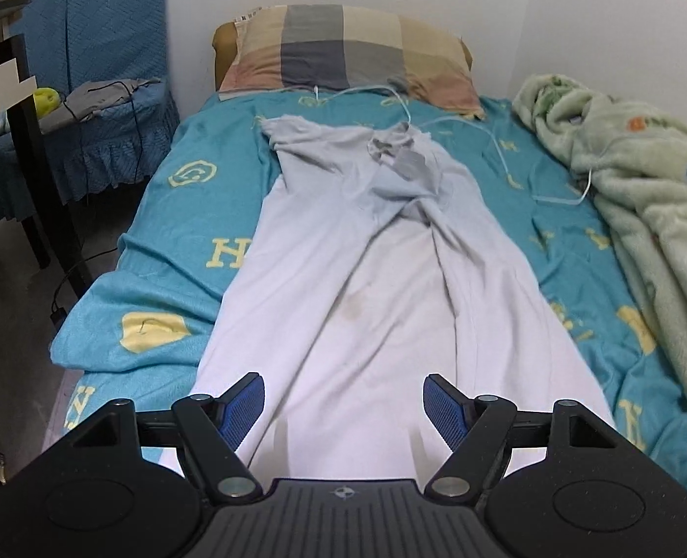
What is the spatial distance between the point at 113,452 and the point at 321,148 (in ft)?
1.542

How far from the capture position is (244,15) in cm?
89.7

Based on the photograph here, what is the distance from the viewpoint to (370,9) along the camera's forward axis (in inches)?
36.51

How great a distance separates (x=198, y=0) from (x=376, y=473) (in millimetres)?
1348

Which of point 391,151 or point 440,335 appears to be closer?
point 440,335

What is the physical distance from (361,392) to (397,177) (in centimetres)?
26.2

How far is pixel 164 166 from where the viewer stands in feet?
1.677

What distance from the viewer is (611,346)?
0.936ft

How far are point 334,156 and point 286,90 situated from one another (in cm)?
48.4

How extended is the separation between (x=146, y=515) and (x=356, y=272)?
0.979ft

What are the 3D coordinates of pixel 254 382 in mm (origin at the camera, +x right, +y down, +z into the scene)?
(-34, 39, 132)

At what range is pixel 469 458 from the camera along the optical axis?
0.213 ft

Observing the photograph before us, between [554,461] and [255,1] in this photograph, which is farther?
[255,1]

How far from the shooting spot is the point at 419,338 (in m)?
0.280

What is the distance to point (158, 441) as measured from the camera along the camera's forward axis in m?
0.085

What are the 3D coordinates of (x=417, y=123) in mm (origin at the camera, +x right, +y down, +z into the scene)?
(157, -333, 722)

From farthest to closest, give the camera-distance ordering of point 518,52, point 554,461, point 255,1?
point 518,52, point 255,1, point 554,461

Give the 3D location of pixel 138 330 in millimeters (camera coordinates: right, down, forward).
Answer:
(-175, 42, 274)

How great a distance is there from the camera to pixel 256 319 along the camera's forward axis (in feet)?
0.884

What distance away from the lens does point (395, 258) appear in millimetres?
356

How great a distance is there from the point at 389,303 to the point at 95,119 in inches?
34.12

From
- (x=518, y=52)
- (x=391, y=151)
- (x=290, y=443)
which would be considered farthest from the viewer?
(x=518, y=52)

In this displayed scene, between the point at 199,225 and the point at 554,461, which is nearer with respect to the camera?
the point at 554,461
